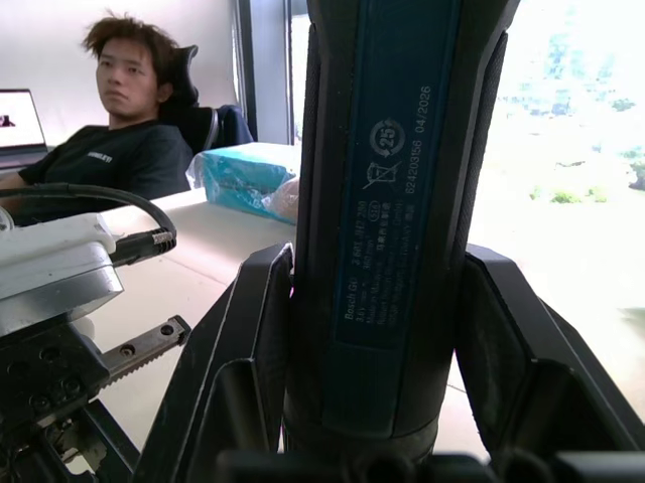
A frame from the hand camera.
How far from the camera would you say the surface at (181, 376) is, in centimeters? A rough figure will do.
The estimated depth of the surface at (181, 376) from the camera is 6 centimeters.
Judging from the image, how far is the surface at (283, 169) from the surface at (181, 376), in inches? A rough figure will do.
The actual distance between the surface at (283, 169) and the surface at (181, 376) is close to 22 inches.
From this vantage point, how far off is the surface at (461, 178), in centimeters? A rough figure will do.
The distance between the lens and the surface at (461, 178) is 7 centimeters.
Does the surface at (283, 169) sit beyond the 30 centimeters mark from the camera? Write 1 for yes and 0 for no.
1
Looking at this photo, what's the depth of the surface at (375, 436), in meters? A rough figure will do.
The surface at (375, 436) has a depth from the camera of 0.08 meters.
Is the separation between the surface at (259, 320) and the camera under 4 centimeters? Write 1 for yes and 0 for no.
0
